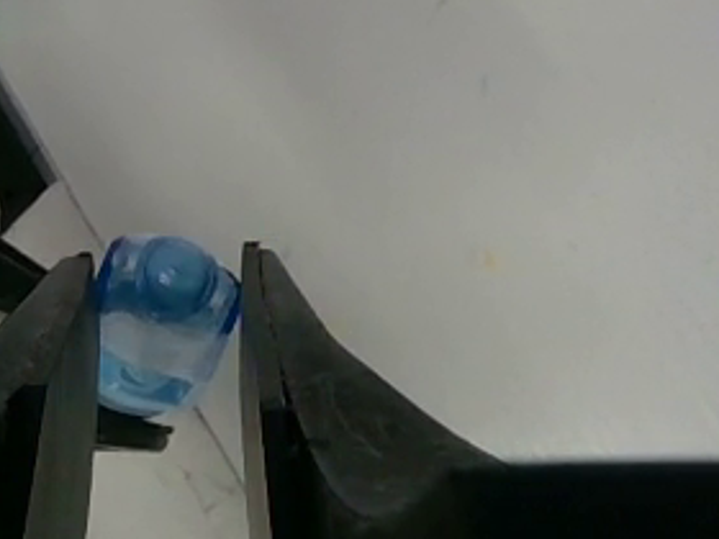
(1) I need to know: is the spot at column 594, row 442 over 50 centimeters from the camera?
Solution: No.
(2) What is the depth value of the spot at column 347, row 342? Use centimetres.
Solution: Around 40.7 centimeters.
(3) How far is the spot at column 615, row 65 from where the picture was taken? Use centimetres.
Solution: Around 35.7 centimeters.
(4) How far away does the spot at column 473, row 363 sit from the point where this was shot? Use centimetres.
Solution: Around 38.5 centimeters.
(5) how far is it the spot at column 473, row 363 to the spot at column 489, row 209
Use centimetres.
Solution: Around 5.6 centimeters.
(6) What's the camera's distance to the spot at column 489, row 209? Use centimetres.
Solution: Around 37.9 centimeters.
